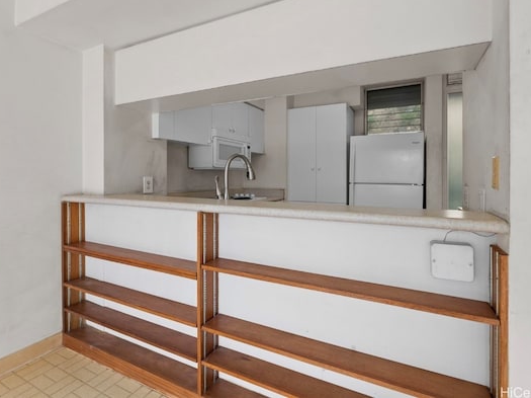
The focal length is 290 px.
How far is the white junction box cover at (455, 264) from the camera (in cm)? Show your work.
Edge pixels: (430, 261), (474, 261)
True size ≈ 16.0 cm
Apparent size = 474 − 430 = 44 px
Distance from the camera = focal length × true size / apparent size = 290 × 16.0 / 44 = 105.5 cm
